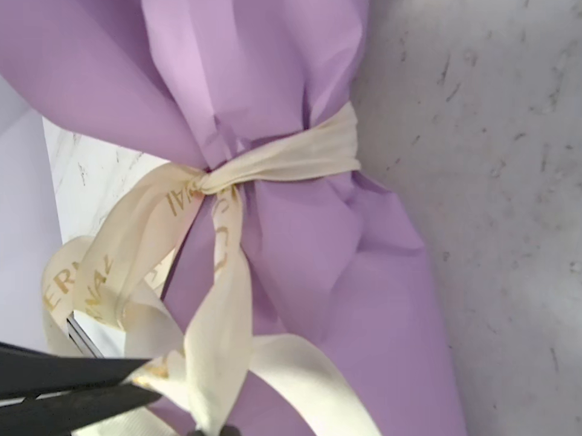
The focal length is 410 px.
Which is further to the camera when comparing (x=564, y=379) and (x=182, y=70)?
(x=564, y=379)

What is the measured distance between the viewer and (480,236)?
144 mm

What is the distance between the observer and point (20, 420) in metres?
0.09

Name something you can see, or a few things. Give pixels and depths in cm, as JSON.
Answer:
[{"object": "cream lettered ribbon", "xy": [290, 156], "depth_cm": 12.4}]

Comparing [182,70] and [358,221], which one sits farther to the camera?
[358,221]

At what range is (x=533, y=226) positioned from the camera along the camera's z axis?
0.13 metres

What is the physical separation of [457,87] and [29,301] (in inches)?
27.97

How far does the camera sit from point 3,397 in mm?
85

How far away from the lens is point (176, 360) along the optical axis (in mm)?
103

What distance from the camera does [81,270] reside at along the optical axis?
0.440 ft

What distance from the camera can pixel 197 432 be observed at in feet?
0.28

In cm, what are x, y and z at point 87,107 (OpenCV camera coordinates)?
(-5.4, -2.7, 10.0)

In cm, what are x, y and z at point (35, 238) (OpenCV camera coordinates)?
(-42.8, 3.3, 61.3)

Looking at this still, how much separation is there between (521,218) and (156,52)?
11.3 cm

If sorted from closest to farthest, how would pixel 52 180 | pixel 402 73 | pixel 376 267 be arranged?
pixel 376 267 < pixel 402 73 < pixel 52 180

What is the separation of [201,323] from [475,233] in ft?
0.31

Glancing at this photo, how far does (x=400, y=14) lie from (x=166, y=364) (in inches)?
5.08

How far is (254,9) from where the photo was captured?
3.93 inches
